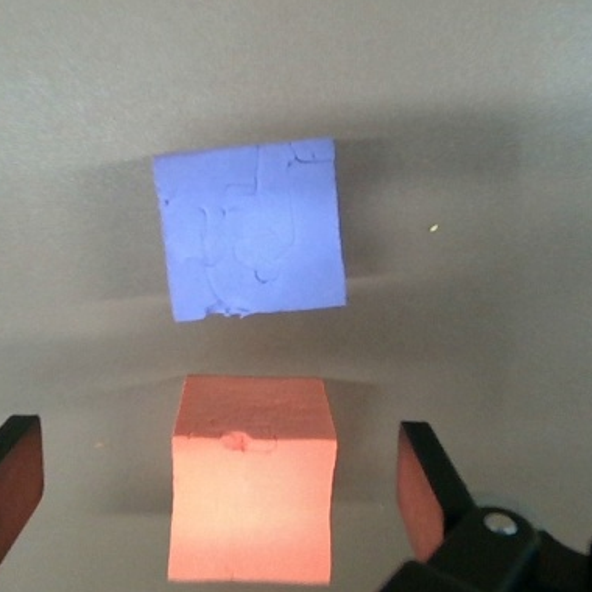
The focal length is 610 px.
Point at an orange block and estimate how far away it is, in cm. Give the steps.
Location: (251, 477)
Endpoints: (172, 478), (332, 483)
Span in pixels = √((332 − 172)² + (483 − 478)²) = 160 px
Physical span ≈ 6.0 cm
Depth = focal length × physical span / span in pixels = 610 × 6.0 / 160 = 22.9 cm
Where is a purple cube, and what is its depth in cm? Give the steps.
Location: (250, 229)
Endpoints: (162, 239), (339, 222)
Span in pixels = √((339 − 162)² + (239 − 222)²) = 178 px
Physical span ≈ 6.1 cm
Depth = focal length × physical span / span in pixels = 610 × 6.1 / 178 = 20.9 cm
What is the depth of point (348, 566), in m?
0.292
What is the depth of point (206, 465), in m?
0.224
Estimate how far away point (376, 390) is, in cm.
27.9
